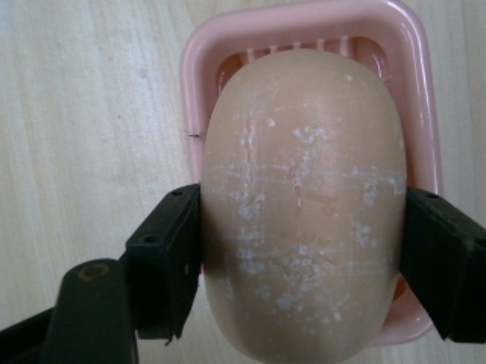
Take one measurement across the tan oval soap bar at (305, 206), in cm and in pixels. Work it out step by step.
True span ~ 5.1 cm
Edge pixels: (201, 206), (403, 206)
Apparent span = 403 - 201 = 202 px
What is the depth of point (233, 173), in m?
0.08
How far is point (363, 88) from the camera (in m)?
0.08
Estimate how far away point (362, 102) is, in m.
0.08
